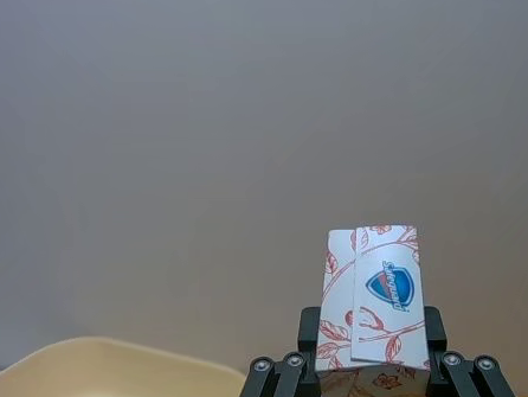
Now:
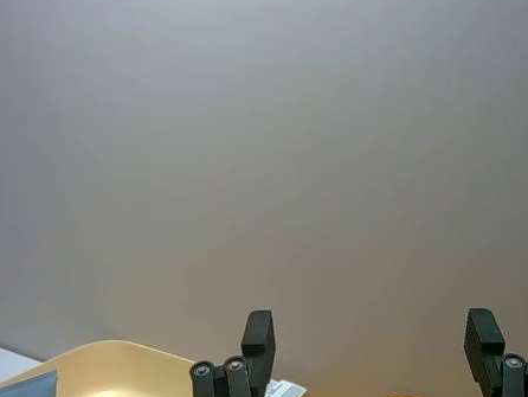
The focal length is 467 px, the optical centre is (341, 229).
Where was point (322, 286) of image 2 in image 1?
hidden
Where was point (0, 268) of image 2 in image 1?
out of view
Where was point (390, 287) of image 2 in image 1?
[473, 257]
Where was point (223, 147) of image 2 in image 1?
[220, 66]
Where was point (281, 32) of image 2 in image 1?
out of view
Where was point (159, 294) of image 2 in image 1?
[140, 276]
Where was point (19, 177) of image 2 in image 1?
out of view
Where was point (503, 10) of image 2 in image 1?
out of view
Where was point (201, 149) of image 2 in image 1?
[188, 72]
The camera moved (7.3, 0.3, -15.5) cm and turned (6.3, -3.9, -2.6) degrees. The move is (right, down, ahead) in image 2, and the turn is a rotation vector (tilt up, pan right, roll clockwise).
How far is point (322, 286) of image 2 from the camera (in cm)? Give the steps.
Same point in image 1: hidden, so can't triangulate
Depth by eye ≈ 53.8 cm
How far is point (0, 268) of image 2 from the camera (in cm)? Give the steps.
Same point in image 1: out of view, so can't triangulate
Depth by eye ≈ 75.4 cm
